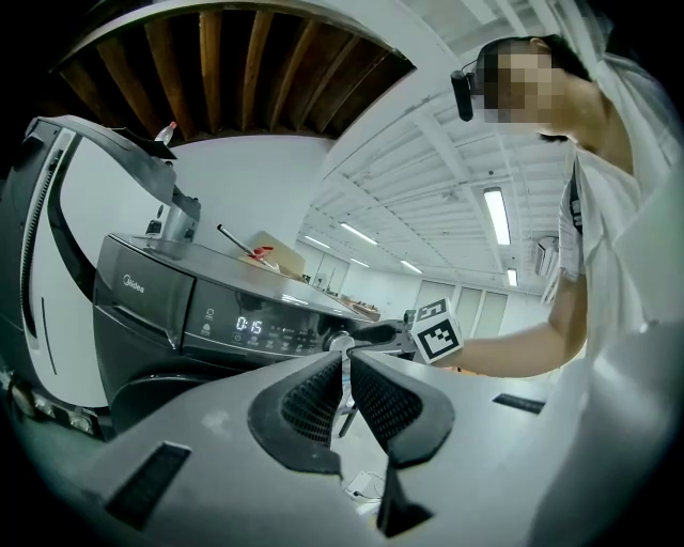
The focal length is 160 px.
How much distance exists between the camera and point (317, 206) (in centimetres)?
371.5

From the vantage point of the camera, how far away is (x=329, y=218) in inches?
157.69

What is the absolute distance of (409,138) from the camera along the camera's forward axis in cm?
132.5

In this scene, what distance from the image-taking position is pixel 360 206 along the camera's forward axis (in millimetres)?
3059

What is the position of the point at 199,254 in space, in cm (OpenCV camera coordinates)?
(-37.4, -4.6, 33.4)

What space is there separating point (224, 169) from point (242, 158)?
0.19 metres

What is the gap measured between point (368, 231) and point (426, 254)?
5.372ft

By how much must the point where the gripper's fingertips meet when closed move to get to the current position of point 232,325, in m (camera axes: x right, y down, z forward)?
(-0.183, 0.029, 0.107)

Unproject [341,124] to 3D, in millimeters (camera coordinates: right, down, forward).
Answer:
(-29, -1603, 1378)

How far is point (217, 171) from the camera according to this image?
108.9 centimetres

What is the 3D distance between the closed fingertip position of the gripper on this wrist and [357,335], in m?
0.24

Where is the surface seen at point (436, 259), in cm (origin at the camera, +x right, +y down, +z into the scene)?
(242.6, -36.0, 390.0)

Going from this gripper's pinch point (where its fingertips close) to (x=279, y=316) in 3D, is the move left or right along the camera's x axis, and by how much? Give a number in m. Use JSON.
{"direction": "left", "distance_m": 0.117}

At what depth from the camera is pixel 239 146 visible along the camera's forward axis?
113.5cm

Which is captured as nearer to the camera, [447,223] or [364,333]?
[364,333]

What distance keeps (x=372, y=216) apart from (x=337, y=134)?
192.2 centimetres

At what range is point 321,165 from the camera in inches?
64.85

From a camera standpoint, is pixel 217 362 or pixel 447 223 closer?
pixel 217 362

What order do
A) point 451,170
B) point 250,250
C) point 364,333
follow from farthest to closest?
point 451,170 → point 250,250 → point 364,333

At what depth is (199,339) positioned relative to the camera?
189 millimetres

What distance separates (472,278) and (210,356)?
5.34 meters

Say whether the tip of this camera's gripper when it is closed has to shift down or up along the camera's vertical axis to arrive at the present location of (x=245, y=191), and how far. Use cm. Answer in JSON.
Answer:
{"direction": "up", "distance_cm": 81.1}

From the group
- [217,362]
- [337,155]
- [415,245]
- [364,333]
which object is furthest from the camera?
[415,245]

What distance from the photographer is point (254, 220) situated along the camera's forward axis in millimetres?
1385

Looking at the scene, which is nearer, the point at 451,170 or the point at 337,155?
the point at 451,170

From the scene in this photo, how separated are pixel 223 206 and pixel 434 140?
195.6cm

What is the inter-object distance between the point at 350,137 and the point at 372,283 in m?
4.19
